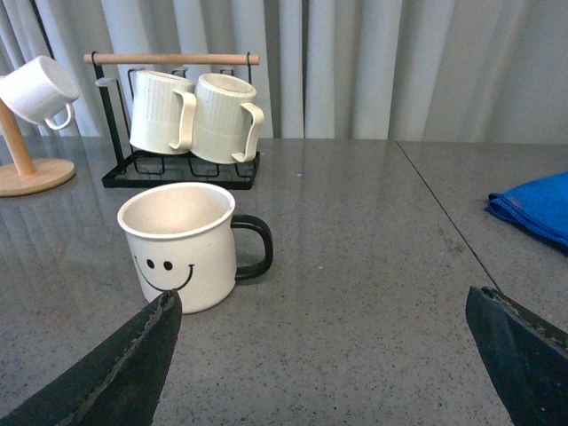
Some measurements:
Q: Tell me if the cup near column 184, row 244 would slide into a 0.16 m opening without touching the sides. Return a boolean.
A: True
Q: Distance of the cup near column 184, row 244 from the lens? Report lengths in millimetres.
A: 261 mm
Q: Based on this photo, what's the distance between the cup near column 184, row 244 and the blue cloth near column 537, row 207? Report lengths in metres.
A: 0.407 m
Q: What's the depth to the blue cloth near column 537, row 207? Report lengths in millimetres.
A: 416 mm
